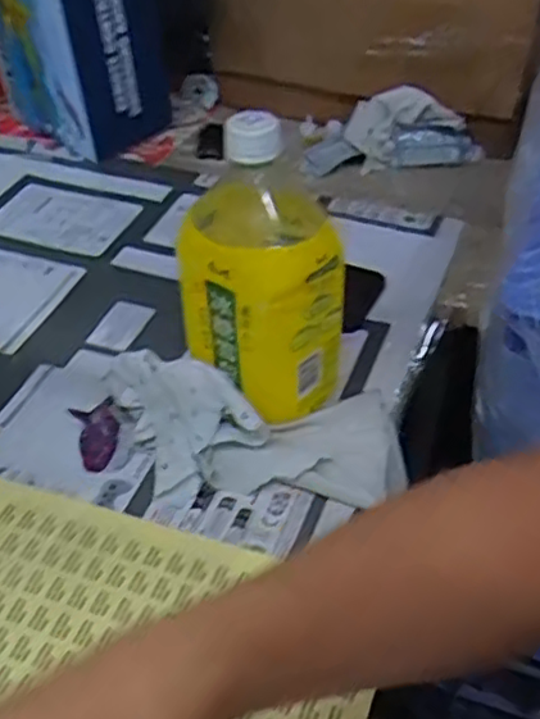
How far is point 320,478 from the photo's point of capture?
49.2 centimetres

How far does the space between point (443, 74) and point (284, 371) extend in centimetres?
45.6

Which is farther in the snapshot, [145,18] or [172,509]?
[145,18]

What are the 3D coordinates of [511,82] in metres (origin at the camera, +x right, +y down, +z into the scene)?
(0.233, -0.263, 0.770)

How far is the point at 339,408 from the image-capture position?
0.541 meters

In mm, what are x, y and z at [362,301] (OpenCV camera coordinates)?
(75, -45, 622)

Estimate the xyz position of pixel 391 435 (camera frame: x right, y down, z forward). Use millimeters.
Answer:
(84, 53, 518)

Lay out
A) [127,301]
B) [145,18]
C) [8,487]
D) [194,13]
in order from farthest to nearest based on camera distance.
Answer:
1. [194,13]
2. [145,18]
3. [127,301]
4. [8,487]

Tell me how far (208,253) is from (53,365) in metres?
0.200

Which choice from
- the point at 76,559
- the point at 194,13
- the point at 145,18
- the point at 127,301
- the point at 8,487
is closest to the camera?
the point at 76,559

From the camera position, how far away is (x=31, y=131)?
88.1 cm

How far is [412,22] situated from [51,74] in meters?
0.360

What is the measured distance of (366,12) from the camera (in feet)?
2.611

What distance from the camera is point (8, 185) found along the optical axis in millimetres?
803

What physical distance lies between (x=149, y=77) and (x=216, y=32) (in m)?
0.109

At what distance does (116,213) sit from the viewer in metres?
0.763

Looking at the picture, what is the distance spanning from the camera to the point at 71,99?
0.803 metres

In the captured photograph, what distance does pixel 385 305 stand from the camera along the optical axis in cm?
64.4

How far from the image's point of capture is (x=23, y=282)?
68.1cm

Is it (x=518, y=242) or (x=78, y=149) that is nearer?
(x=518, y=242)

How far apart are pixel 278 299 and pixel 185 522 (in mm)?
155

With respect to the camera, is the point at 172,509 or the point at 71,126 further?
the point at 71,126

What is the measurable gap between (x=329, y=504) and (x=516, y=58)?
1.605 feet
